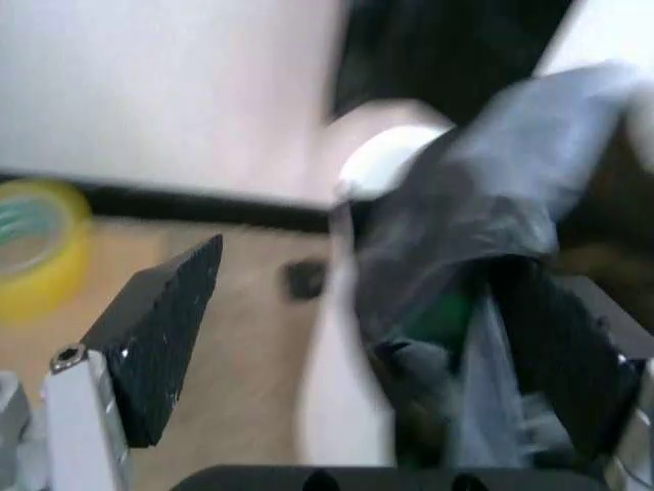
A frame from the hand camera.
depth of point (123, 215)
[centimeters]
About 47.8 centimeters.
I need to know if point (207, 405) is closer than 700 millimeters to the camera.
Yes.
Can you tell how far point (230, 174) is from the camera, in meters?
The camera is 0.479 meters from point (230, 174).
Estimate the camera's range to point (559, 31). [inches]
Roughly 14.9 inches from the viewpoint.
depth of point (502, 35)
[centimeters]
It's about 38.3 centimeters away.
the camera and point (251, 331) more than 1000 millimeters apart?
No.
